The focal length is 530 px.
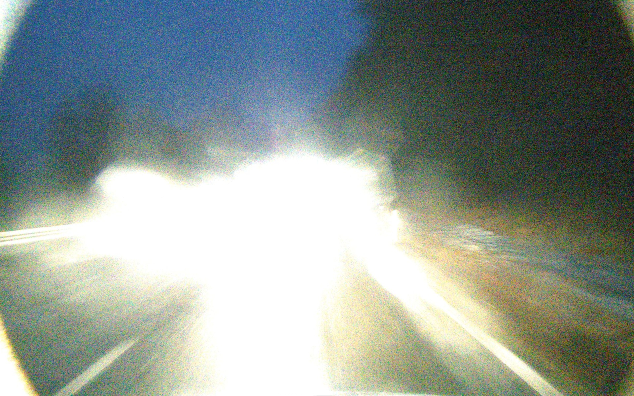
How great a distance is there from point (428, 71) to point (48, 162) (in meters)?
50.0

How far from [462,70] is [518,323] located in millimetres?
18910

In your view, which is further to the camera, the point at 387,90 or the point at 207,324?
the point at 387,90

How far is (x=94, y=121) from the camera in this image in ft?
187

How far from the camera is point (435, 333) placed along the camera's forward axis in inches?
248

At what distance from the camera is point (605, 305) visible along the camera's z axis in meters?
6.76

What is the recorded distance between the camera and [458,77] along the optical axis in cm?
2328

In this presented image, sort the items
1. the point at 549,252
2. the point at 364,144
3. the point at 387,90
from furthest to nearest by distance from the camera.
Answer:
1. the point at 364,144
2. the point at 387,90
3. the point at 549,252

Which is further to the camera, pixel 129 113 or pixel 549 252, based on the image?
pixel 129 113

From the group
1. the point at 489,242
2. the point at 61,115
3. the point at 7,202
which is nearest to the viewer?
the point at 489,242

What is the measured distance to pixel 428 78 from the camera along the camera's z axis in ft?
76.4

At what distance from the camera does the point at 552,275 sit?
903 centimetres

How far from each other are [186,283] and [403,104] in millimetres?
23308

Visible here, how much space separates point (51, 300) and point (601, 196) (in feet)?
46.5

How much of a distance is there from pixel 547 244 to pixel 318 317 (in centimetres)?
910

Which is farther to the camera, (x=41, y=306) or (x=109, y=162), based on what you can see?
(x=109, y=162)

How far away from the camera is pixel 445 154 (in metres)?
32.4

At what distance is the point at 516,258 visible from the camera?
36.8 ft

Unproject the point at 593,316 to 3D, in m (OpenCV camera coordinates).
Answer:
(3.22, 1.38, 6.32)

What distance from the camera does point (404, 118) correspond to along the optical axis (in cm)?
3317

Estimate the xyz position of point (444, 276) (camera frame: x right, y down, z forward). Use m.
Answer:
(2.20, 1.39, 9.60)

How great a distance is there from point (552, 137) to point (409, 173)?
69.8 ft

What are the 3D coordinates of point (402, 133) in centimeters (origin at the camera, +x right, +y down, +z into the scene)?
(578, -420, 3851)
